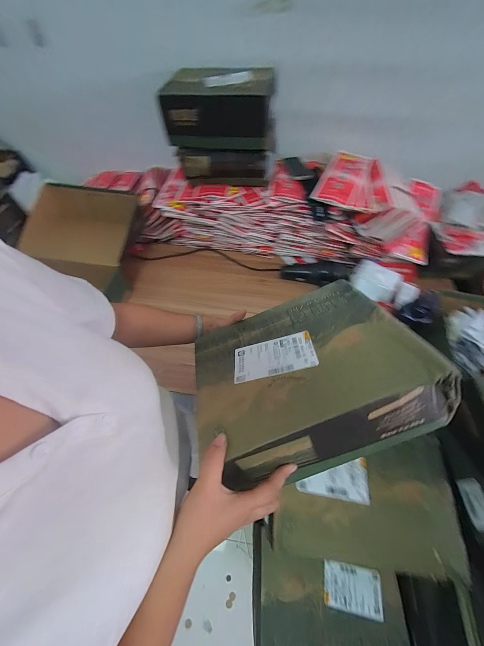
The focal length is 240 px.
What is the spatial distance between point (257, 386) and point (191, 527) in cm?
17.1

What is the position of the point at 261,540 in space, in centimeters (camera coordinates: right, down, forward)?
(5.0, 55.6, 60.3)

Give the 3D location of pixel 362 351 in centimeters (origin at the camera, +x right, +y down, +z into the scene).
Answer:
(16.7, 4.0, 32.6)

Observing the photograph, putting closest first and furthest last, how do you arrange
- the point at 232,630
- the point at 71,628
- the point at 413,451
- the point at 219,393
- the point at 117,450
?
the point at 71,628 → the point at 117,450 → the point at 219,393 → the point at 413,451 → the point at 232,630

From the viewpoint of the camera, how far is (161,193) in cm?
90.7

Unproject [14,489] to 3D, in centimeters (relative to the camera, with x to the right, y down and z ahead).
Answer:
(-13.9, 10.2, 14.4)

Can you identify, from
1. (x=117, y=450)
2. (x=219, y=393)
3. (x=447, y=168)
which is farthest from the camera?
(x=447, y=168)

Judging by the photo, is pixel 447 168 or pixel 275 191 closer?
pixel 275 191

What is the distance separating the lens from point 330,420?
26.5 cm

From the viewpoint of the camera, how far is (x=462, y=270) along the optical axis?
2.861 feet

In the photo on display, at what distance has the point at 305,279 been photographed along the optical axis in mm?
873

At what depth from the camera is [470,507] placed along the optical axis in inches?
16.23

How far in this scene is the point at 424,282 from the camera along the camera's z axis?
3.086 ft

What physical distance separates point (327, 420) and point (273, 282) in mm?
690

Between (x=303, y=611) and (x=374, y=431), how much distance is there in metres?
0.569

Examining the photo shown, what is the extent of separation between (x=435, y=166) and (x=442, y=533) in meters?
1.415

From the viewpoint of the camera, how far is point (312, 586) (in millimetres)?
556

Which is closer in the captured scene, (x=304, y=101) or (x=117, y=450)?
(x=117, y=450)

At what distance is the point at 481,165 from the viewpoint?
1.064 meters

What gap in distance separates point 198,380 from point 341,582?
2.069ft

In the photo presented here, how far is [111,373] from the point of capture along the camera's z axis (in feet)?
0.826

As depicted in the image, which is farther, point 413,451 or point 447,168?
point 447,168

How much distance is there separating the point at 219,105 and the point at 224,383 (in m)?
0.787
